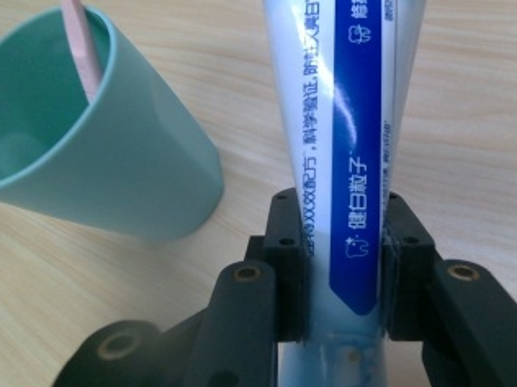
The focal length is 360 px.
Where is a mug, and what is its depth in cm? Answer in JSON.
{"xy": [79, 139], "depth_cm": 11.8}
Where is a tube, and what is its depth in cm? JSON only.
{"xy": [346, 139], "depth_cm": 7.7}
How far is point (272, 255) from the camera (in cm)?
7.5
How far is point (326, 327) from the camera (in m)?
0.083
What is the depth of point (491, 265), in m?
0.158
